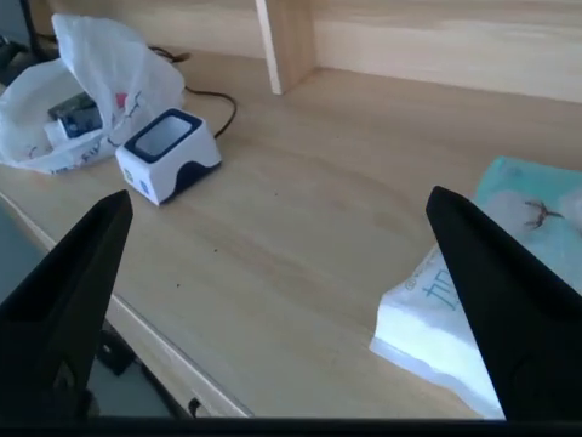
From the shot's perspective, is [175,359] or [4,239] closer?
[175,359]

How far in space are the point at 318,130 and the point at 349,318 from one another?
0.871 feet

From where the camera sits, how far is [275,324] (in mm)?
326

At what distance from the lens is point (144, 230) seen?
427 millimetres

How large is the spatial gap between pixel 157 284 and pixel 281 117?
288mm

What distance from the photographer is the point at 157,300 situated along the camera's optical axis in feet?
1.179

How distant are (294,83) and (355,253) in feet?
1.105

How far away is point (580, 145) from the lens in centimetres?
41.7

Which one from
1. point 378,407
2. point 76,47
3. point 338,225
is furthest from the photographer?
point 76,47

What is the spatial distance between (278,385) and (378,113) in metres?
0.355

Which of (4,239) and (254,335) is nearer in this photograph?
(254,335)

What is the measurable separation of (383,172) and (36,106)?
0.581 metres

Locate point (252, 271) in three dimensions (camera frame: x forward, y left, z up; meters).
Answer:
(0.366, 0.035, -0.049)

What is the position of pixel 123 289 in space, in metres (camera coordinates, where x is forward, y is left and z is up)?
(0.374, 0.164, -0.070)

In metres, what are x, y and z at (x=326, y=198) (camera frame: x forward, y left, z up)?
(0.416, -0.037, 0.020)

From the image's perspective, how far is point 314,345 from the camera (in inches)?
12.17

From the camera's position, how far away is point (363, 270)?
0.349 m

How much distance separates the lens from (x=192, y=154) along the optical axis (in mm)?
464

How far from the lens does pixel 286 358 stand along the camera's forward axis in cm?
30.4

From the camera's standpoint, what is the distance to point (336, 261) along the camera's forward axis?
35.9cm

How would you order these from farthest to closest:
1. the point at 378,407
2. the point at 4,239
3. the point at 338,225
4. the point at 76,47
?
the point at 4,239, the point at 76,47, the point at 338,225, the point at 378,407

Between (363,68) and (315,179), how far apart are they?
0.248m

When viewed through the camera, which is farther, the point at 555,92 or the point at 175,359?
the point at 555,92
